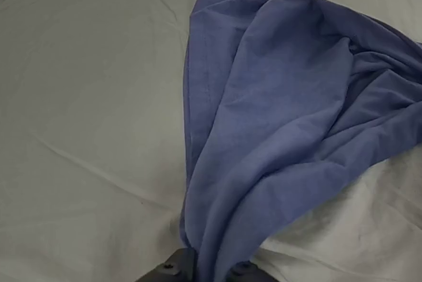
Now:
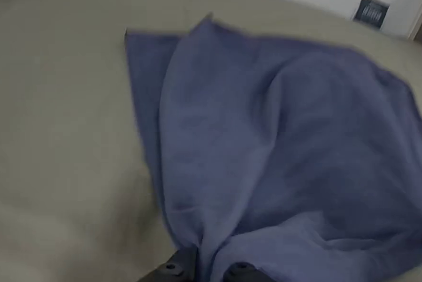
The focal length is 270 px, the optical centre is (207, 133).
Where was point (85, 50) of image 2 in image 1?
[43, 63]
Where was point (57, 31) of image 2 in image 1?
[17, 50]
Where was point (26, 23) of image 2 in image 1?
out of view
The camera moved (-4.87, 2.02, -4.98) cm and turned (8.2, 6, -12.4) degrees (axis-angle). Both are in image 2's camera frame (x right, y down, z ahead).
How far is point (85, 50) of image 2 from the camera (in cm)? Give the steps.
Same point in image 1: (43, 63)
Lens distortion: too large to triangulate
Depth ≈ 32.6 cm
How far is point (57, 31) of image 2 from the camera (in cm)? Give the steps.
Same point in image 1: (17, 50)
Lens distortion: too large to triangulate
Depth ≈ 34.9 cm
